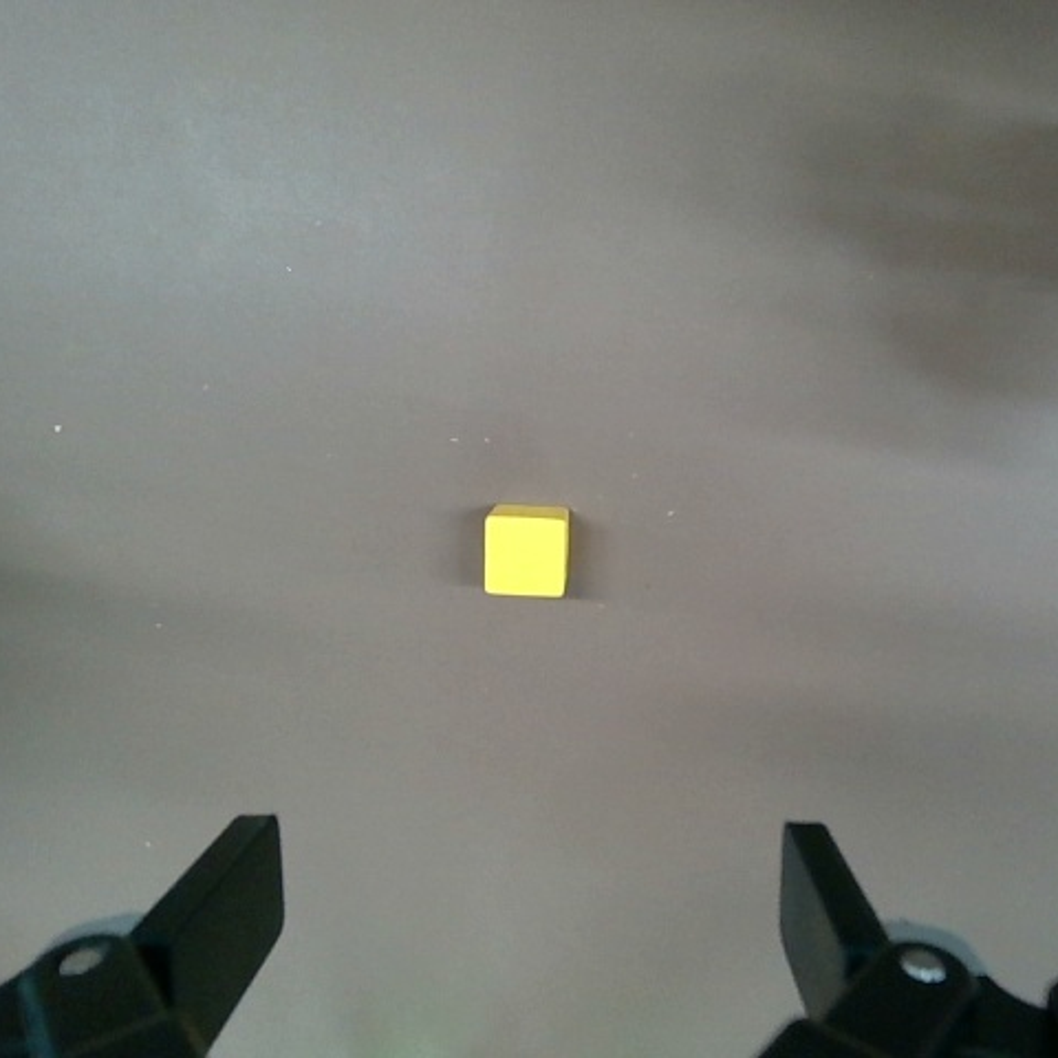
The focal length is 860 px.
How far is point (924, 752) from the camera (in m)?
0.60
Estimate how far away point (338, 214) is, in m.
0.53
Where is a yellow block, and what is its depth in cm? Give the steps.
Position in the image: (525, 538)
Edges: (527, 505), (527, 596)
Apparent size = 596 - 505 = 91 px
Real size ≈ 5.6 cm
Depth = focal length · real size / apparent size = 860 · 5.6 / 91 = 52.9 cm
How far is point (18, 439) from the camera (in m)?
0.56
